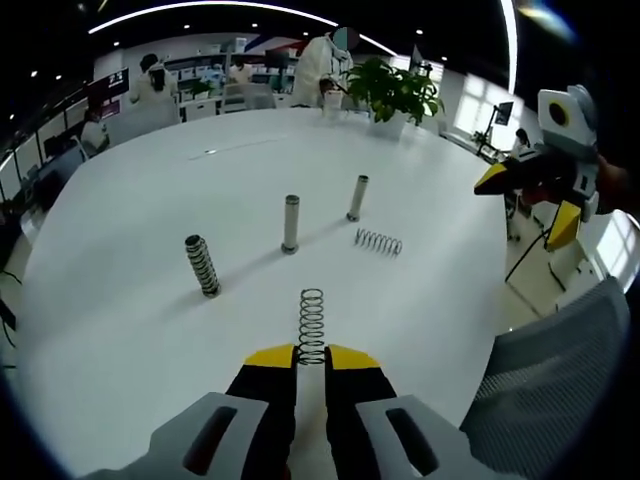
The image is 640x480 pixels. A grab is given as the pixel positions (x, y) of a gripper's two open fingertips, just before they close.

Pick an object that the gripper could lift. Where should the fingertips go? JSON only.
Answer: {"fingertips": [[181, 280], [225, 261]]}

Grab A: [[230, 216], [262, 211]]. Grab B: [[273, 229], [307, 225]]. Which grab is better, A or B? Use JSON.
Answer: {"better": "B", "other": "misses"}

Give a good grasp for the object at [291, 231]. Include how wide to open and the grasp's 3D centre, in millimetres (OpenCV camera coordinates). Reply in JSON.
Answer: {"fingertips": [[261, 226], [319, 228]], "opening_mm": 53, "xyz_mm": [-22, -20, 191]}

